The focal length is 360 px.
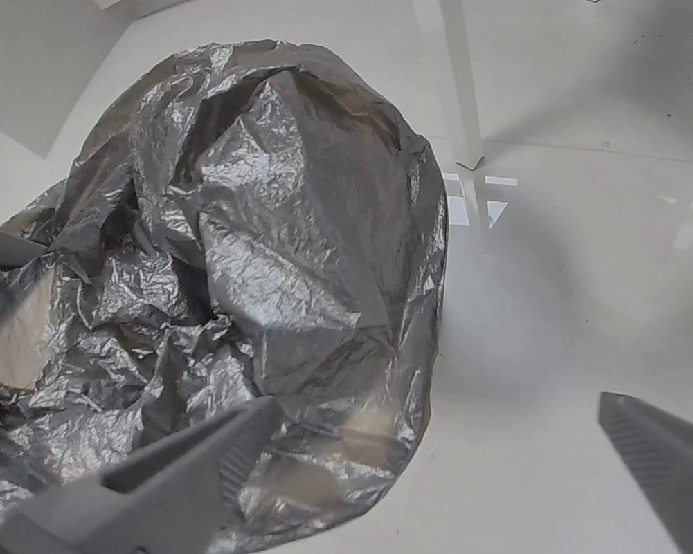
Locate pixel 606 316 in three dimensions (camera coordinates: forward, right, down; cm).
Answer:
(28.5, 24.4, 4.6)

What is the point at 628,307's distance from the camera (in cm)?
27.7

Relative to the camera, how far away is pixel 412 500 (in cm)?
32.2

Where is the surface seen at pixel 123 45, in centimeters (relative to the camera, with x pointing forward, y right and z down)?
(89.2, -71.6, -64.9)

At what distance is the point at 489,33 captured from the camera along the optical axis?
1.355ft

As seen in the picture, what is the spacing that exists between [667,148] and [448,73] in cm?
28.6

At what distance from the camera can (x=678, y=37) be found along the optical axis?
0.29 m

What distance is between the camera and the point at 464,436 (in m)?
0.32

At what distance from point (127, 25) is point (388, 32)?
1.00m

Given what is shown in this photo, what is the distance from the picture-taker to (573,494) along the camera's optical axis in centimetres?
26.4

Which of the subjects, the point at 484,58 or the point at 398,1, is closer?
the point at 484,58

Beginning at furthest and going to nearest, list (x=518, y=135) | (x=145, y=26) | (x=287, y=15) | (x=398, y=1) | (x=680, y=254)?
(x=145, y=26) > (x=287, y=15) > (x=398, y=1) > (x=518, y=135) > (x=680, y=254)

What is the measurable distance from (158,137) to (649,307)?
1.312 ft

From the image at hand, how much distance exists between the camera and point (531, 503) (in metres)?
0.28

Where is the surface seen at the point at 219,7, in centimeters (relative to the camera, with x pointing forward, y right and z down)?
(72.6, -34.5, -62.9)

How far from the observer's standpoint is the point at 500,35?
0.41 meters

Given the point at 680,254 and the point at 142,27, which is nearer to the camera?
the point at 680,254

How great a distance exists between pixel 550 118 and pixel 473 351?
0.28 metres

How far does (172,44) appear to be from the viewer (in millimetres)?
753

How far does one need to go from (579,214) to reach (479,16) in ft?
1.18

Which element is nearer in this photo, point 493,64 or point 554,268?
point 554,268

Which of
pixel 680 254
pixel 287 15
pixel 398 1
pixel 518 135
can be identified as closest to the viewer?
pixel 680 254

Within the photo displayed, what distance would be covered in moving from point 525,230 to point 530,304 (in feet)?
0.26
